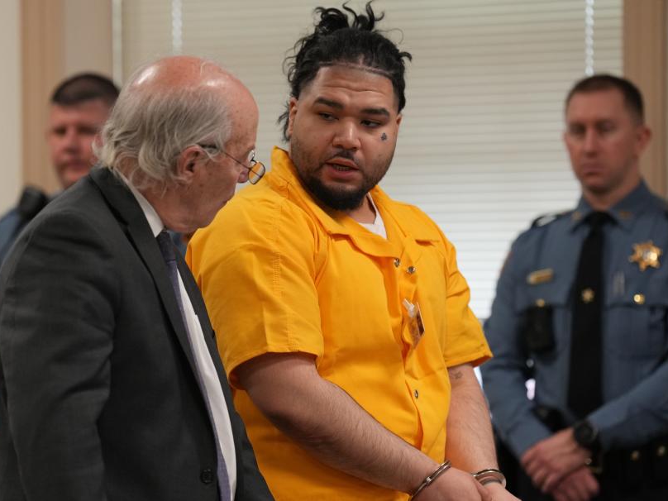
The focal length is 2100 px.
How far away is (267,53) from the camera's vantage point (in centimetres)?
765

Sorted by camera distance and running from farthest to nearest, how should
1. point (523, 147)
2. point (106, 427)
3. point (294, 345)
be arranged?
point (523, 147) → point (294, 345) → point (106, 427)

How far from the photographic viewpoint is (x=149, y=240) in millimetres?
3010

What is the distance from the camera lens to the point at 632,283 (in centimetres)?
599

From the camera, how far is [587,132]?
6.36 metres

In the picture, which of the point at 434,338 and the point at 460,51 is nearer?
the point at 434,338

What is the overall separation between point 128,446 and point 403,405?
93 centimetres

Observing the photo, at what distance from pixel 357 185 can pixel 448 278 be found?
487 mm

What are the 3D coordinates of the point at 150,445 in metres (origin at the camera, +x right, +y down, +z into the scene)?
(-0.25, 0.26, 2.84)

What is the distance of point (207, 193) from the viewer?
124 inches

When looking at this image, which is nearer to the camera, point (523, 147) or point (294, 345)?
point (294, 345)

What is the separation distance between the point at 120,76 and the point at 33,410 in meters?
5.21

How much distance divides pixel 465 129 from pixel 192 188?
14.1 feet

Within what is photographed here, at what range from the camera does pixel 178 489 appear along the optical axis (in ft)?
9.50

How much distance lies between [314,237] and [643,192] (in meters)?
2.86

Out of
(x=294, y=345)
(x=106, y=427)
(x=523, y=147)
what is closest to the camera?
(x=106, y=427)

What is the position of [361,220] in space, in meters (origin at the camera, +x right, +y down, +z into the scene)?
(0.05, -0.06, 3.88)

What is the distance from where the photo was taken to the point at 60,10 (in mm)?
7480

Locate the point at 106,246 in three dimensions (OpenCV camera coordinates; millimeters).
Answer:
(-305, -5, 2810)

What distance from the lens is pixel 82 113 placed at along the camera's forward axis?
639 centimetres

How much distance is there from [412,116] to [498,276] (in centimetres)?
103

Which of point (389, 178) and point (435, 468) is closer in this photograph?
point (435, 468)

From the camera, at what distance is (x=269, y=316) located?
3385 millimetres
